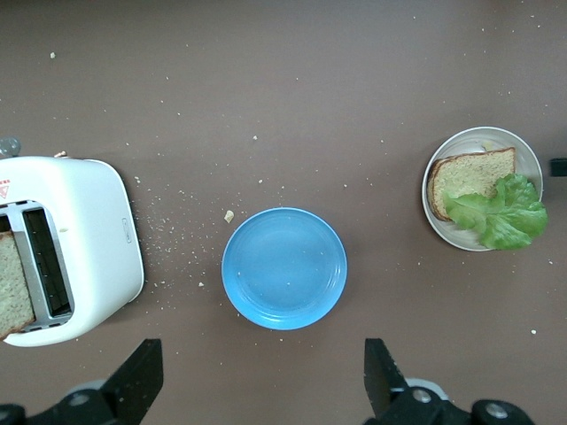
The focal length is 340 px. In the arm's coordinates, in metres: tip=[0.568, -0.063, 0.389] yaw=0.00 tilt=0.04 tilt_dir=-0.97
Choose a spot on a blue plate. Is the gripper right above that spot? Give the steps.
Blue plate: at (284, 258)
Going straight down, the gripper lands at: (274, 225)
Gap right in the image ≈ 0.016 m
Gap up in the image ≈ -0.056 m
Image right, in the arm's axes = (cos(yaw), sin(yaw)) = (cos(0.00), sin(0.00)) = (1.000, 0.000)
Image up, in the arm's axes = (-sin(yaw), cos(yaw)) = (0.000, 1.000)
Move = gap right * image right + gap up * image up = 0.016 * (1.000, 0.000) + (-0.056) * (0.000, 1.000) = (0.016, -0.056) m
Goal = tip + move = (0.568, -0.063) + (0.016, -0.056) = (0.584, -0.119) m
Length of the move = sqrt(0.016^2 + (-0.056)^2) = 0.058 m
Lined up (within 0.02 m)? 0.058 >= 0.02, so no
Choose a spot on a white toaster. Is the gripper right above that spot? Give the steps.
White toaster: at (66, 207)
Going straight down, the gripper lands at: (274, 225)
Gap right in the image ≈ -0.233 m
Gap up in the image ≈ 0.048 m
Image right, in the arm's axes = (cos(yaw), sin(yaw)) = (cos(0.00), sin(0.00)) = (1.000, 0.000)
Image up, in the arm's axes = (-sin(yaw), cos(yaw)) = (0.000, 1.000)
Move = gap right * image right + gap up * image up = -0.233 * (1.000, 0.000) + 0.048 * (0.000, 1.000) = (-0.233, 0.048) m
Goal = tip + move = (0.568, -0.063) + (-0.233, 0.048) = (0.335, -0.015) m
Length of the move = sqrt((-0.233)^2 + 0.048^2) = 0.238 m
Lined up (within 0.02 m)? 0.238 >= 0.02, so no
